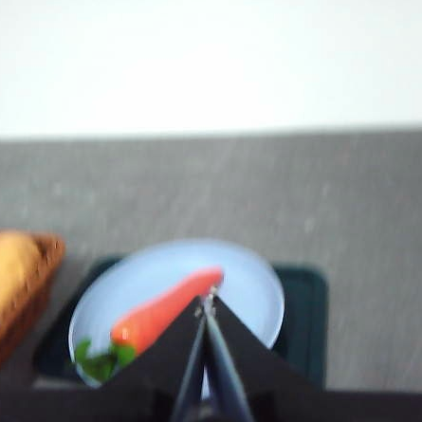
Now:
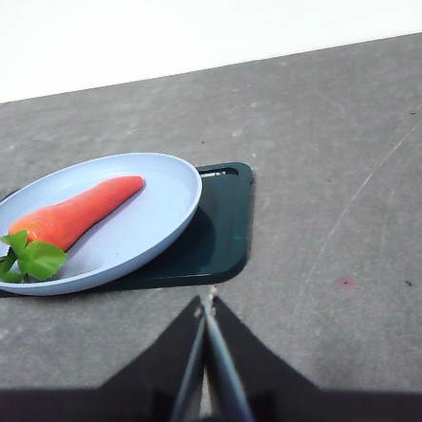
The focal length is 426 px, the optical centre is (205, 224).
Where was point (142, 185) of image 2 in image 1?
[221, 280]
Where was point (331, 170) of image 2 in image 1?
[404, 292]
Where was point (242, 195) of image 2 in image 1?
[317, 309]
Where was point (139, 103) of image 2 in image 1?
[212, 165]
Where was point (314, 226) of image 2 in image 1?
[387, 360]
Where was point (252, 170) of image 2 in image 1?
[325, 275]
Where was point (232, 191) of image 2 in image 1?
[307, 300]
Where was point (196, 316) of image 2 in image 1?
on the gripper
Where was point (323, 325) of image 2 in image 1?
out of view
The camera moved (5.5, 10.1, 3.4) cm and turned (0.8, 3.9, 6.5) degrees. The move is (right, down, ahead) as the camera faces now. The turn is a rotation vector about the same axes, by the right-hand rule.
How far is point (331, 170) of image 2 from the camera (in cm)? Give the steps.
Match in image 1: (404, 292)
Lens distortion: small
With the camera's turn undone = (404, 292) rotated by (-0.8, -3.9, -6.5) degrees = (377, 275)
Parallax in y = 275 - 170 = 105 px
Pixels from centre = 275 - 224 = 51 px
Depth = (focal length * move down - pixels from centre * move ahead) / parallax = (426 * 10.1 - 51 * 3.4) / 105 = (4302.6 - 173.4) / 105 = 4129.2 / 105 = 39.3 cm
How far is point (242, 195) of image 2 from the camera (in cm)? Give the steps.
Match in image 1: (317, 309)
Lens distortion: small
With the camera's turn undone = (317, 309) rotated by (-0.8, -3.9, -6.5) degrees = (296, 302)
Parallax in y = 302 - 195 = 107 px
Pixels from centre = 302 - 224 = 78 px
Depth = (focal length * move down - pixels from centre * move ahead) / parallax = (426 * 10.1 - 78 * 3.4) / 107 = (4302.6 - 265.2) / 107 = 4037.4 / 107 = 37.7 cm
